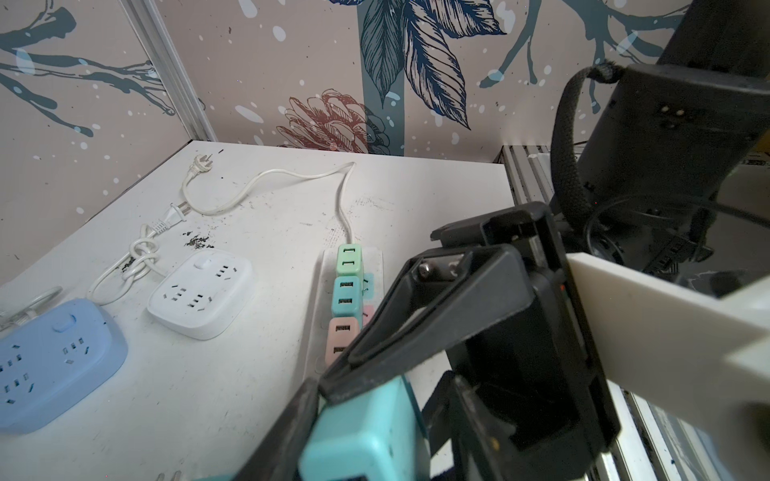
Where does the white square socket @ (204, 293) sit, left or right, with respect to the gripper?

left

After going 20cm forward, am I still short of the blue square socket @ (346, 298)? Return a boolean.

False

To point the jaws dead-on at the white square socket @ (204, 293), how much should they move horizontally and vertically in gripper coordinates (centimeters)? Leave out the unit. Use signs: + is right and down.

-21, 11

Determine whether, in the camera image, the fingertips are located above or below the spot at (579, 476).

Above

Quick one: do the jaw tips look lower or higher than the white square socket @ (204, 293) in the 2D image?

Lower

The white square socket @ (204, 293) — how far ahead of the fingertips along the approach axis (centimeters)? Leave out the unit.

20

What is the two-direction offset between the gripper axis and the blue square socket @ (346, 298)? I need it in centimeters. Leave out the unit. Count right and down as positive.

-3, 8

